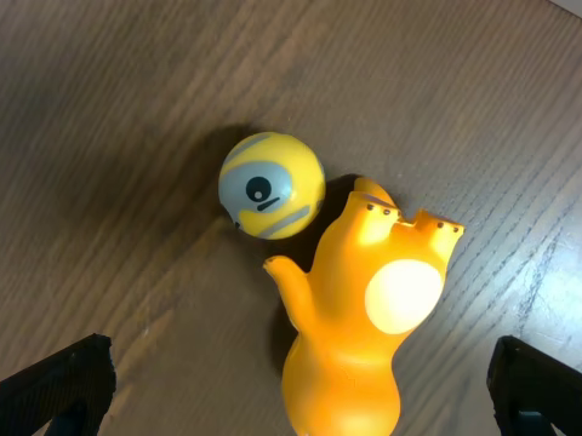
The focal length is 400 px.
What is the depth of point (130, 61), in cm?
25.9
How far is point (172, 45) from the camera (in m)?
0.256
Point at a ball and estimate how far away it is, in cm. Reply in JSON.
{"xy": [272, 175], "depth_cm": 19.5}
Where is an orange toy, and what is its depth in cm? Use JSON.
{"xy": [358, 303], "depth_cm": 18.2}
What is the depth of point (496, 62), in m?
0.233
